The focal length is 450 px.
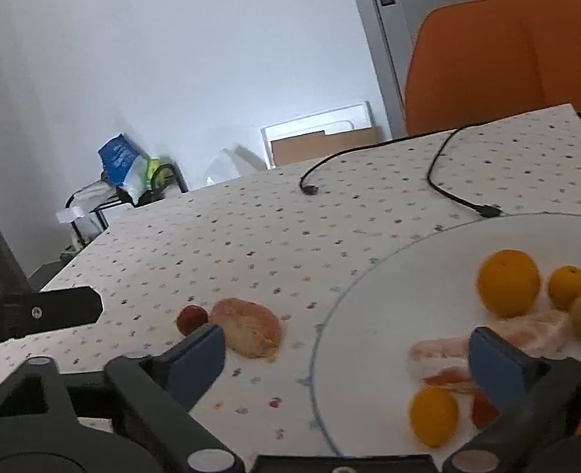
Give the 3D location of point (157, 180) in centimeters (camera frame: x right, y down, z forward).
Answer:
(-61.5, -25.4, 200.1)

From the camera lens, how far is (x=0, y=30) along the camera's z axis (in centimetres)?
194.7

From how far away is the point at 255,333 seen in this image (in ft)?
1.007

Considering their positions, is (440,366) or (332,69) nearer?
(440,366)

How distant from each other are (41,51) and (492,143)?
2.335 m

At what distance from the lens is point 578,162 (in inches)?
14.92

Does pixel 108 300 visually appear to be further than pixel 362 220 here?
Yes

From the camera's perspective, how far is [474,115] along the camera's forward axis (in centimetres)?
67.5

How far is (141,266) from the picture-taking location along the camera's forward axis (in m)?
0.512

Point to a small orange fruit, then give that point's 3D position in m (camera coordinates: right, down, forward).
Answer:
(433,417), at (0.063, 0.083, 0.187)

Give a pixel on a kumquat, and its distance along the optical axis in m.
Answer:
[567, 287], 0.219 m

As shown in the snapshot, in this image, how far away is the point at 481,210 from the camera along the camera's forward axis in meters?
0.357

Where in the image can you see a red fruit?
[191, 318]

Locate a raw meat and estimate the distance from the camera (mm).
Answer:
(248, 336), 308 mm

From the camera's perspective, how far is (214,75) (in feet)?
6.103

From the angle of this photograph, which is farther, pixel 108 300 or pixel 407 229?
pixel 108 300

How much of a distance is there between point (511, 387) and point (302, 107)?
1.842m

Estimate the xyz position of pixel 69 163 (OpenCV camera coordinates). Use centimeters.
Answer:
(-125.2, -39.6, 228.7)

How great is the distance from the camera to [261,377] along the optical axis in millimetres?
283

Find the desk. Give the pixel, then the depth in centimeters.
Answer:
(272, 242), 44.9 centimeters

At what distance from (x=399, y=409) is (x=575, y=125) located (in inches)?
17.05

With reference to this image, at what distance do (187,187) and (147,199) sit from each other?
0.224 meters
